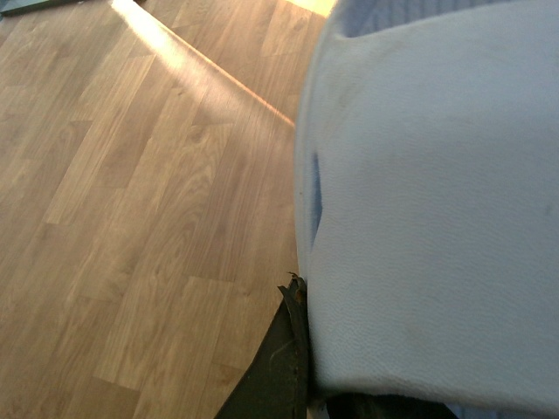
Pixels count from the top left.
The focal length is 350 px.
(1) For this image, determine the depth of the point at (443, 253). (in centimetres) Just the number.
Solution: 6.0
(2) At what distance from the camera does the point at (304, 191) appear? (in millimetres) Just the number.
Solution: 88
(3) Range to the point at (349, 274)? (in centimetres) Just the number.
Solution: 6.8
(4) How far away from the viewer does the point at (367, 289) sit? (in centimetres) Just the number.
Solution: 6.5
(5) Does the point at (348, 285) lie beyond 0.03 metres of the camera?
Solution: Yep.
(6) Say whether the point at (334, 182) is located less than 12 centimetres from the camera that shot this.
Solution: Yep.
